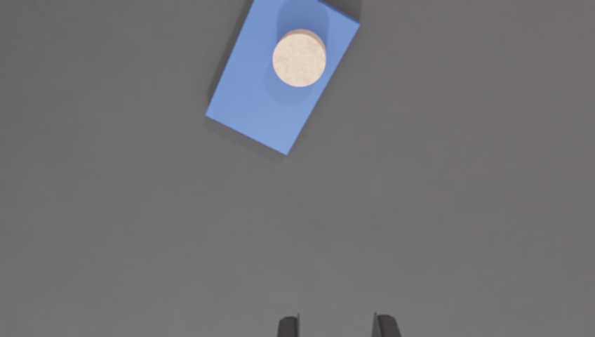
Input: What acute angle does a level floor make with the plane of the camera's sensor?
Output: 29 degrees
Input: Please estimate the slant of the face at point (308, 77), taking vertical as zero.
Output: 90 degrees
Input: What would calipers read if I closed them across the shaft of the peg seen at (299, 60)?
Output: 3 cm
